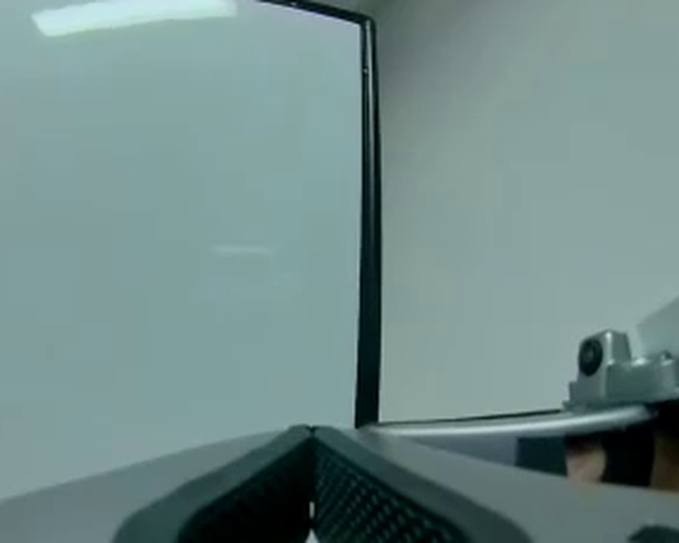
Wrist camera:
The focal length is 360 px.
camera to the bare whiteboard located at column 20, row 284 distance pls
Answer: 213 millimetres
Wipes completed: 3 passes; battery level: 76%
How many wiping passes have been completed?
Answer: 3 passes
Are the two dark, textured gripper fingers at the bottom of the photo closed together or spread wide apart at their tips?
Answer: The gripper fingers are closed together at their tips.
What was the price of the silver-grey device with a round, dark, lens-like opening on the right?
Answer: The price of that device cannot be determined from the photo.
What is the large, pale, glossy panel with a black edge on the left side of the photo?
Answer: It appears to be a whiteboard.
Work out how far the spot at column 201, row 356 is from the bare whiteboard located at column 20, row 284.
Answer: 153 millimetres
